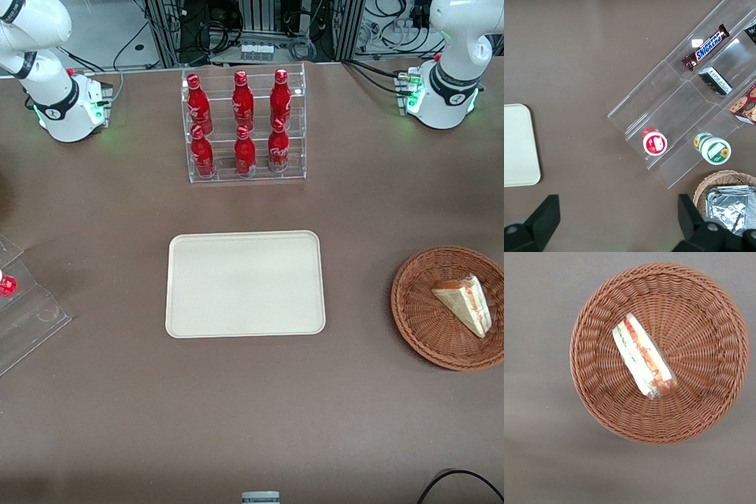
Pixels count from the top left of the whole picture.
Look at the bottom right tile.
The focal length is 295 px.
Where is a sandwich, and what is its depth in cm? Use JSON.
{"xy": [644, 358], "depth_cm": 43.5}
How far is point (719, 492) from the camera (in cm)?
60.7
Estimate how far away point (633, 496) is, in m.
0.617
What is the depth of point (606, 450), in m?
0.590
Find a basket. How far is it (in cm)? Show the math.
Pixel: (713, 395)
Edge pixels: (659, 263), (659, 443)
Size in pixels = 443 − 263 = 180 px
Real size ≈ 28.8 cm
Distance from the camera = focal length × real size ÷ size in pixels = 295 × 28.8 ÷ 180 = 47.2 cm
